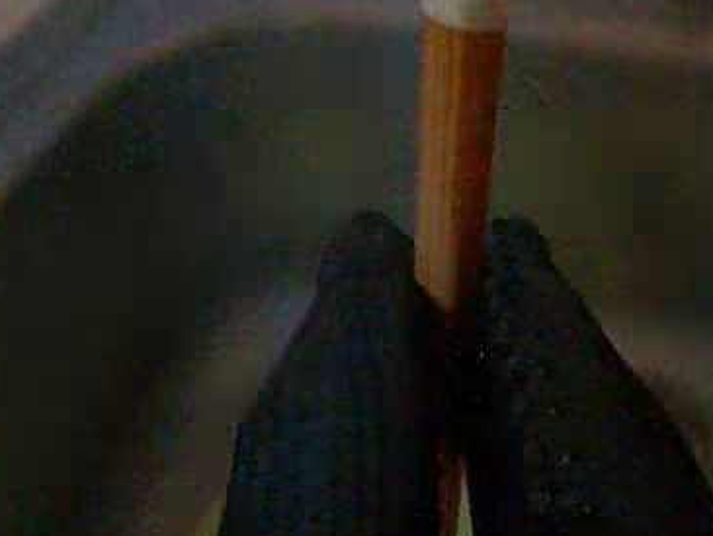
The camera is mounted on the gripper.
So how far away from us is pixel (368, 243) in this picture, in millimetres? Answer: 88
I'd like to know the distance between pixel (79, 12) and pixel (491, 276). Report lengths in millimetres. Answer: 254
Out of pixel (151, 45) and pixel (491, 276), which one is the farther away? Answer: pixel (151, 45)
